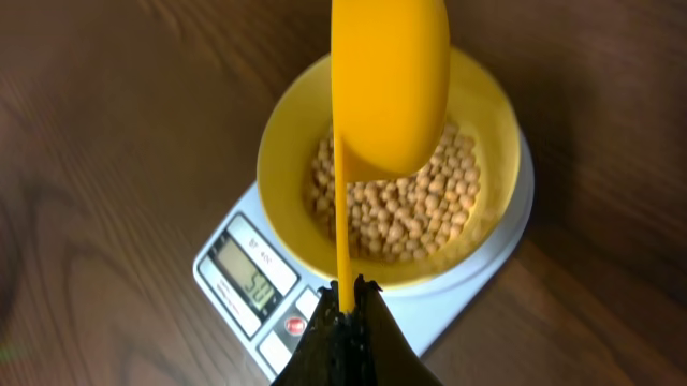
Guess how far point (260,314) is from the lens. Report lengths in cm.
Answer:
22.4 centimetres
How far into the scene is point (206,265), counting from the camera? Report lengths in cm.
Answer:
24.7 centimetres
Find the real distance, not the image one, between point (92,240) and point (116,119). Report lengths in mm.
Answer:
119 millimetres
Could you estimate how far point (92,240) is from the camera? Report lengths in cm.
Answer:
30.9 centimetres
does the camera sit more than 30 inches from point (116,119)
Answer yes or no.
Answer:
no
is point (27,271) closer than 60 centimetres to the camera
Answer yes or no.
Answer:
yes
